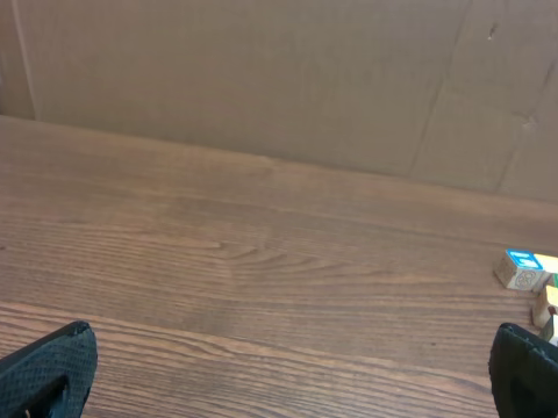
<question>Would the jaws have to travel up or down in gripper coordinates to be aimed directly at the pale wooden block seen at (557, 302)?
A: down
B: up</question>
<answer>A: down</answer>
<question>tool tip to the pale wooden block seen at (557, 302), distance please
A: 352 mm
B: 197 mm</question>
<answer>A: 352 mm</answer>
